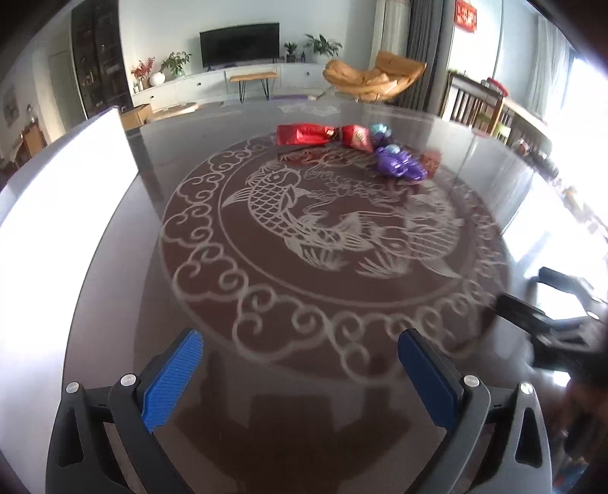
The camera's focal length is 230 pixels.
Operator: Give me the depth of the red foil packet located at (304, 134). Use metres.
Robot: Approximately 0.281 metres
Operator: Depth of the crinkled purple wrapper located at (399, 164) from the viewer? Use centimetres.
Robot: Approximately 24.3 centimetres
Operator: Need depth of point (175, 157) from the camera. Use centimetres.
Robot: Approximately 29.7 centimetres
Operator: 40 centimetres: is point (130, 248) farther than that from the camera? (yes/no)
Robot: No
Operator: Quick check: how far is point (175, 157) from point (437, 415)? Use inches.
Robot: Approximately 15.7 inches
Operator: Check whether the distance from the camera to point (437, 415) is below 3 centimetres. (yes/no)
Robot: No
